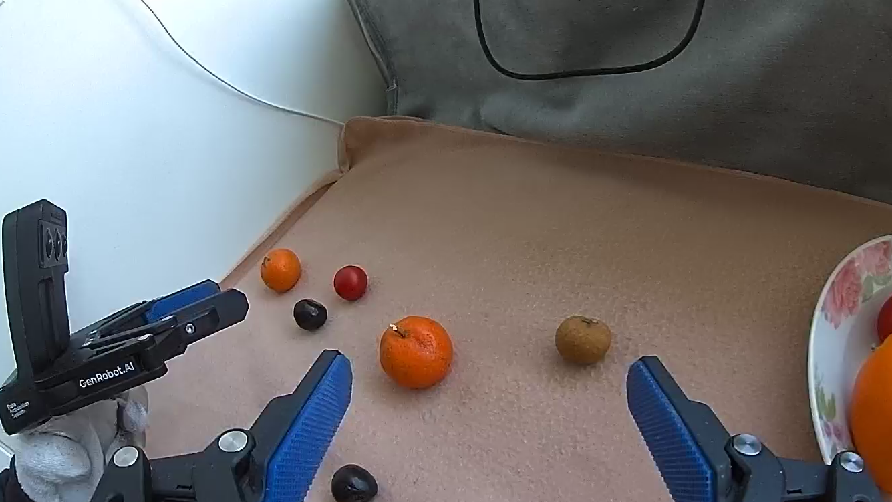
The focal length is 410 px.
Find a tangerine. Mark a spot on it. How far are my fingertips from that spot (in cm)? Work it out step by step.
Where the fingertips would meet: at (488, 362), depth ≈ 12.9 cm
Tangerine: at (415, 352), depth ≈ 20.9 cm
Forward = object depth - fingertip depth = 20.9 - 12.9 = 8.0 cm
Right of the fingertips ≈ -3.8 cm
Down from the fingertips ≈ 1.7 cm
Total distance = √(forward² + right² + down²) = √(8.0² + (-3.8)² + 1.7²) = 9.0 cm
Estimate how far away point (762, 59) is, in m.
0.17
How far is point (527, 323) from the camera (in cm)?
23.0
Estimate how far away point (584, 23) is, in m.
0.23
